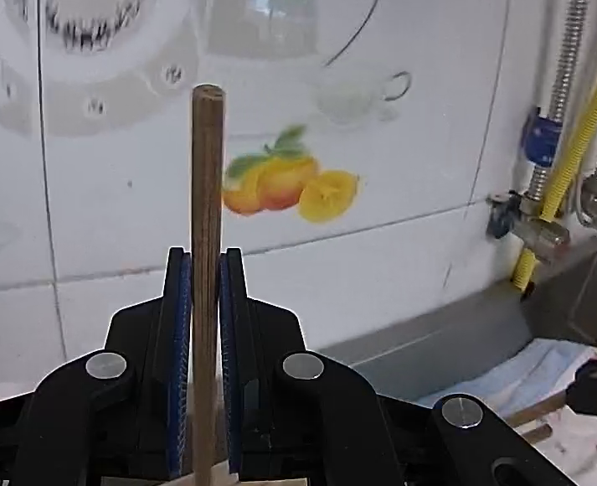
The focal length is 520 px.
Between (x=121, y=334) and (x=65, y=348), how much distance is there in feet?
0.774

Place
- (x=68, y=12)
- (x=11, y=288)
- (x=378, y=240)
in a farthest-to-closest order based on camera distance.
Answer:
(x=378, y=240) > (x=11, y=288) > (x=68, y=12)

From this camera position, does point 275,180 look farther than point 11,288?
Yes

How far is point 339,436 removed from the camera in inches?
2.91

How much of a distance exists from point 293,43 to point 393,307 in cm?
25.9

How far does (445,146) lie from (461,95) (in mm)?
40

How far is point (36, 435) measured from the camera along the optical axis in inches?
2.57

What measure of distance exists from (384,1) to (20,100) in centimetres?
21.7

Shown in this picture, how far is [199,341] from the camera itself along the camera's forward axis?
122 mm

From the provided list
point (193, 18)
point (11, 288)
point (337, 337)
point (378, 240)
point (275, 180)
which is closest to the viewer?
point (193, 18)

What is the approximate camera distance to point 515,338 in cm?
58.0

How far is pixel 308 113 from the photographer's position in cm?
29.9

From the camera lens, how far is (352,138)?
32.6cm

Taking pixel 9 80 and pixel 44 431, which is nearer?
pixel 44 431

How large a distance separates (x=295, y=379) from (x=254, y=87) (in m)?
0.217

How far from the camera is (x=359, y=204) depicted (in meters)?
0.360

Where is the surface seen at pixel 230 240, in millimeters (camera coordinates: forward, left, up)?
(317, 41, 2)

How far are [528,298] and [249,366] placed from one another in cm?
53.5

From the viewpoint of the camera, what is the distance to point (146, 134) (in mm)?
254

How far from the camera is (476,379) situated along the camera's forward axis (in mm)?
564

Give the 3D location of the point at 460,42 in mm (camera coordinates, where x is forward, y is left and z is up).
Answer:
(337, -120, 136)

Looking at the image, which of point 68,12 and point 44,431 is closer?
point 44,431

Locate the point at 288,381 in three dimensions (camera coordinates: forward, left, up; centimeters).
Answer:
(8.5, 0.1, -2.3)
